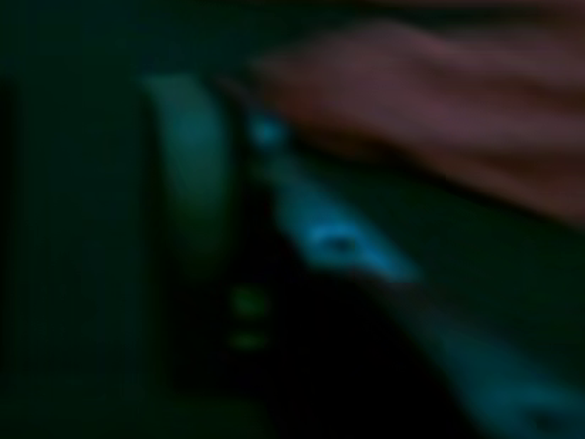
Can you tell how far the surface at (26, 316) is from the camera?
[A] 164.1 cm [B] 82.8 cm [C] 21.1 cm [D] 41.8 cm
C
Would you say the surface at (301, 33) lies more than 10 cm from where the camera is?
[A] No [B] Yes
B
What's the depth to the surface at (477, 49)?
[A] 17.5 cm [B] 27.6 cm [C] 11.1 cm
B
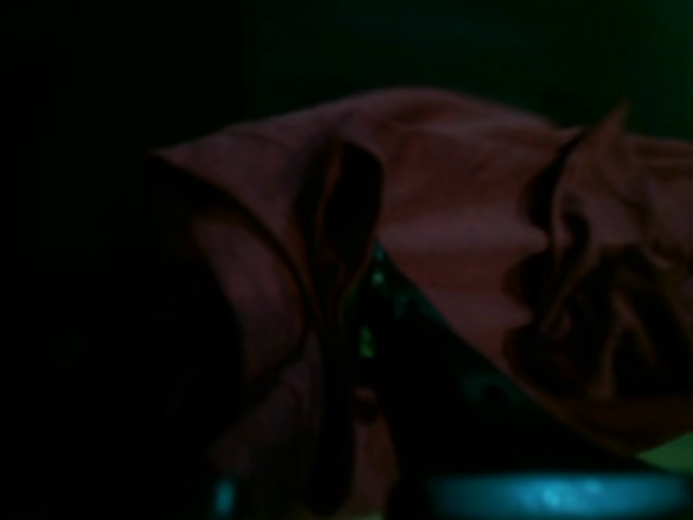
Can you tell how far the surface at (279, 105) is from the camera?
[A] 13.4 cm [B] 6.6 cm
A
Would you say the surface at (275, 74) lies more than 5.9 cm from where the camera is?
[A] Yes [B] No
A
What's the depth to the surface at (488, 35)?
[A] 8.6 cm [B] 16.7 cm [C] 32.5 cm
B
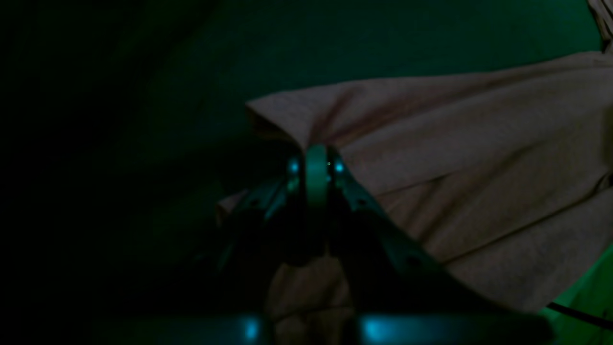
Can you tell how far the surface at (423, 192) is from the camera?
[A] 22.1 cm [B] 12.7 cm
A
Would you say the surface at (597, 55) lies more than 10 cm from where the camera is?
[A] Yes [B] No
A
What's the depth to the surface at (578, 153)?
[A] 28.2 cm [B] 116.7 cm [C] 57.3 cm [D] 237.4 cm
A
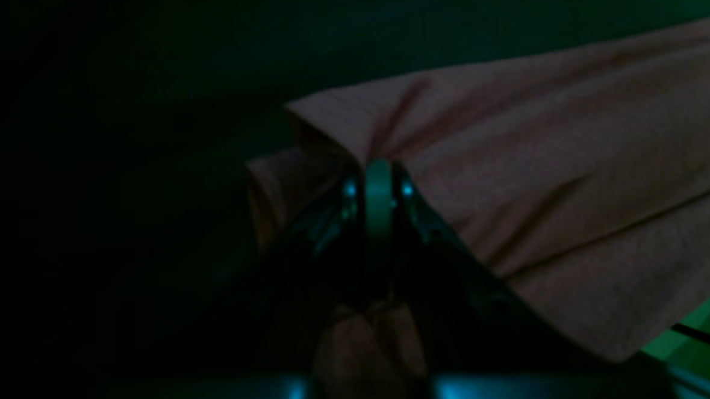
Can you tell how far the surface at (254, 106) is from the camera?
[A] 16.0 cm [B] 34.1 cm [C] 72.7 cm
A
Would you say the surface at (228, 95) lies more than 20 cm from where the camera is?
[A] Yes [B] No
B
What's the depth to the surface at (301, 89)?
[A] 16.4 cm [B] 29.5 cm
A
